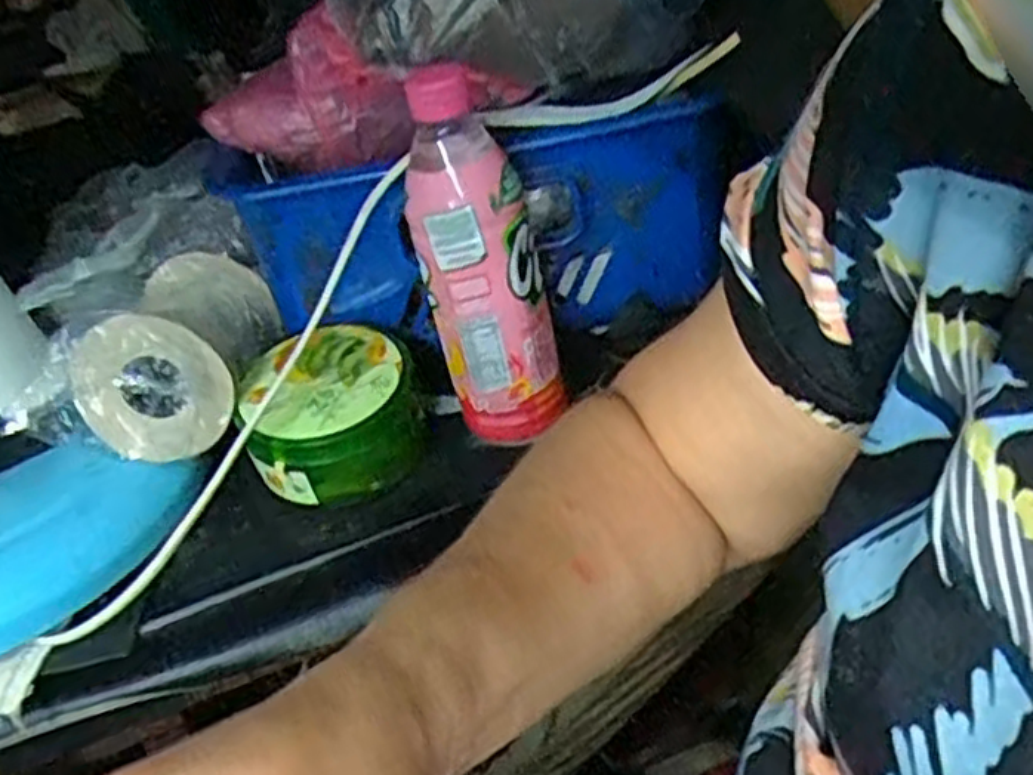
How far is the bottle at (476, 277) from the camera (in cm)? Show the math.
Opposite edges: (429, 65), (523, 442)
Real span ≈ 20.8 cm
Span in the image = sqrt((523 - 429)^2 + (442 - 65)^2) = 389 px
Focal length ≈ 940 px
Depth = focal length * real span / span in the image = 940 * 20.8 / 389 = 50.3 cm
